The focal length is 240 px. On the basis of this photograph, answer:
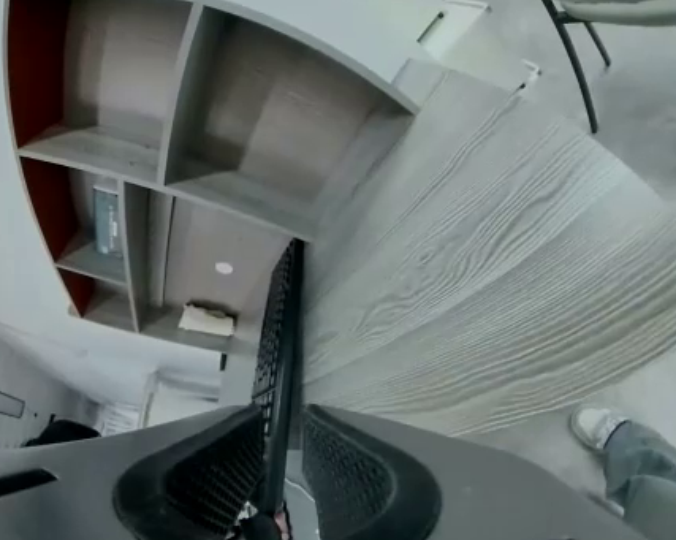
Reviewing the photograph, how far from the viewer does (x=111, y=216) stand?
1.077ft

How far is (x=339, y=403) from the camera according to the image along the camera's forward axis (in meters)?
0.249

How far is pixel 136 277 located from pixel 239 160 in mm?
400

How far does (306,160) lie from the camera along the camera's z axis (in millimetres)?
435

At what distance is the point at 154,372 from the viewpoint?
124.0 cm

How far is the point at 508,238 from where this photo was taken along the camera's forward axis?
0.529 feet

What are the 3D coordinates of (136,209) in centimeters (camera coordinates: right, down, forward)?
(-38.4, -12.5, 35.9)

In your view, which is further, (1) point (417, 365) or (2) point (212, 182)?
(2) point (212, 182)

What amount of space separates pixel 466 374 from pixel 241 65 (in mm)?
476

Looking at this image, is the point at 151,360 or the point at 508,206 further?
the point at 151,360

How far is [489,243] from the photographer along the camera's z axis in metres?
0.173

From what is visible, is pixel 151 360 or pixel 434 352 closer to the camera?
pixel 434 352

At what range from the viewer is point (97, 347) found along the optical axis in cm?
93.0

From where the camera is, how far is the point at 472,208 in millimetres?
193

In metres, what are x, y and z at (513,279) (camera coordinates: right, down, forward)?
(0.121, 0.005, 0.152)

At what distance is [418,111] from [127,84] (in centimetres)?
46.1

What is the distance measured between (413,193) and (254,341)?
50.7 cm
